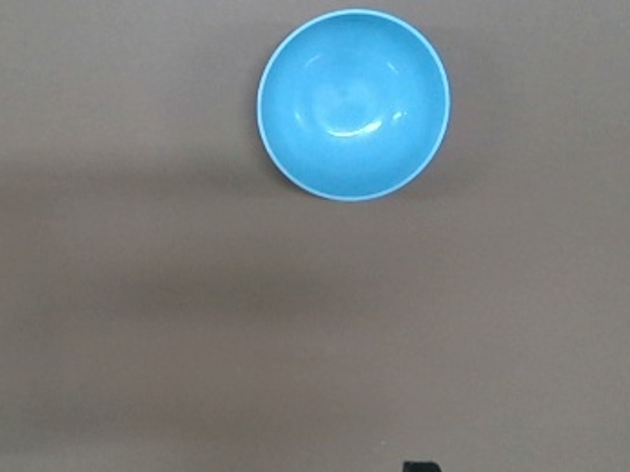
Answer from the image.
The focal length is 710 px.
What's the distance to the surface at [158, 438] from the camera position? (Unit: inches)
I'd estimate 24 in.
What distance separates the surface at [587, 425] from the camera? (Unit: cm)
The depth is 65 cm.
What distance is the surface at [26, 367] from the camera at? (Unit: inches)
Depth: 23 in.
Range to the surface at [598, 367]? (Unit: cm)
63 cm, roughly.
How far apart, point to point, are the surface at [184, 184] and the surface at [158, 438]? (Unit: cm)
Approximately 23 cm.
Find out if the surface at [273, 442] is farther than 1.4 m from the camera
no
